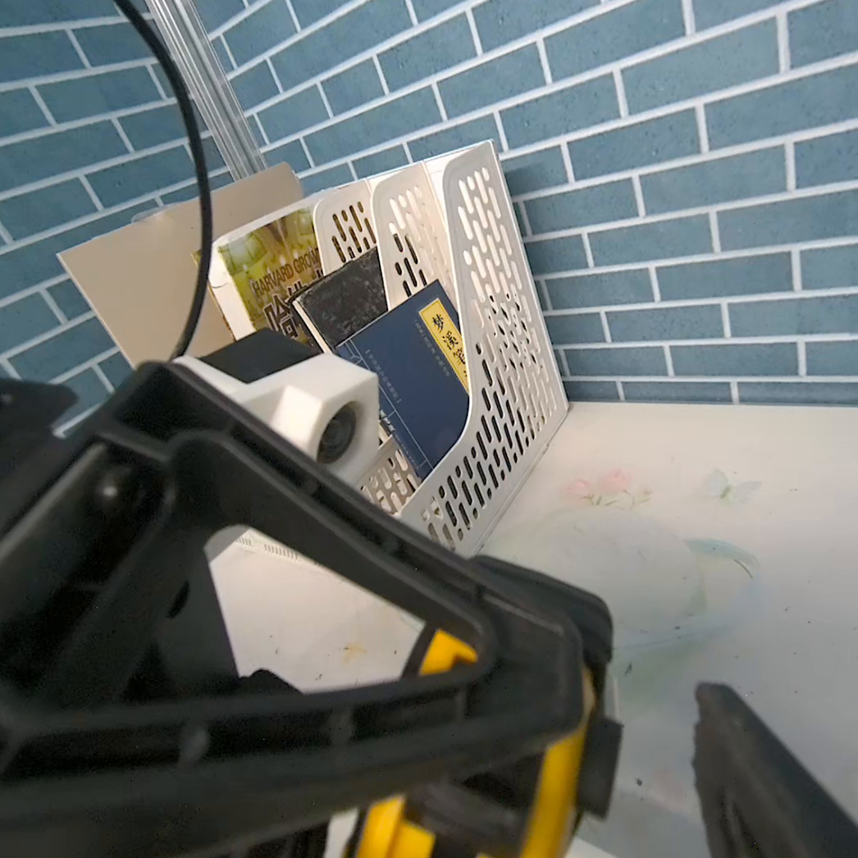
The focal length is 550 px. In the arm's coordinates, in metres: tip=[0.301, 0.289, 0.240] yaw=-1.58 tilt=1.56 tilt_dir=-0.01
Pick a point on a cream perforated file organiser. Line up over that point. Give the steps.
Cream perforated file organiser: at (471, 329)
Going straight down, the gripper lands: below the image
Gap right in the image ≈ -0.049 m
Gap up in the image ≈ 0.380 m
Image right, in the arm's axes = (cos(yaw), sin(yaw)) = (cos(-1.58), sin(-1.58)) = (-0.009, -1.000)
Image up, in the arm's axes = (-sin(yaw), cos(yaw)) = (1.000, -0.009)
Move = gap right · image right + gap up · image up = -0.049 · (-0.009, -1.000) + 0.380 · (1.000, -0.009) = (0.380, 0.046) m
Target = tip + move = (0.301, 0.289) + (0.380, 0.046) = (0.681, 0.335) m
Distance to move = √(0.380² + 0.046²) = 0.383 m
Lined up to begin with (within 0.02 m)? 0.383 ≥ 0.02, so no
